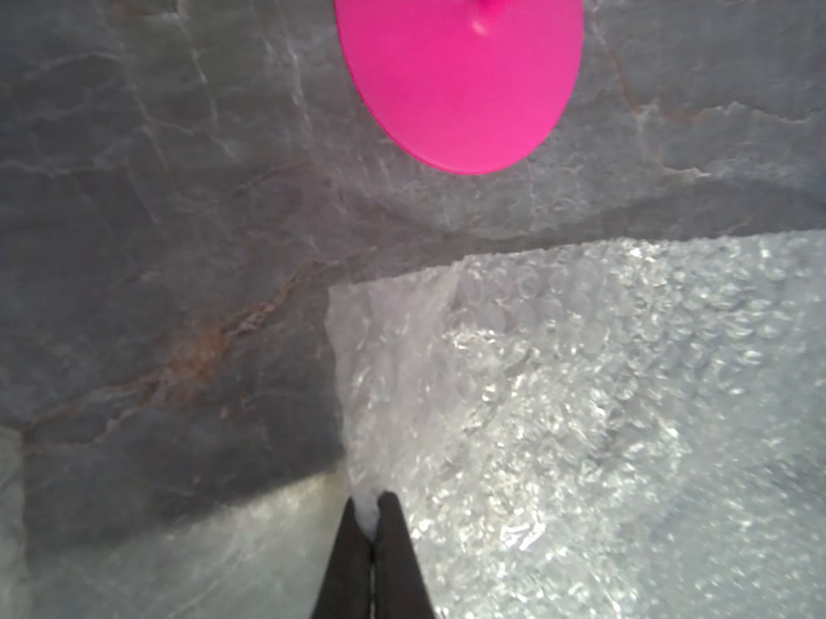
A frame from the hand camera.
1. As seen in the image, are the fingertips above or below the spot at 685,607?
above
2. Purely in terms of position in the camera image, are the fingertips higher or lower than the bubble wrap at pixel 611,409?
lower
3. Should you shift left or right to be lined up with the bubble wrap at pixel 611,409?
right
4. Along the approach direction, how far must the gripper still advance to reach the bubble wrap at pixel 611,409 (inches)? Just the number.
1.5
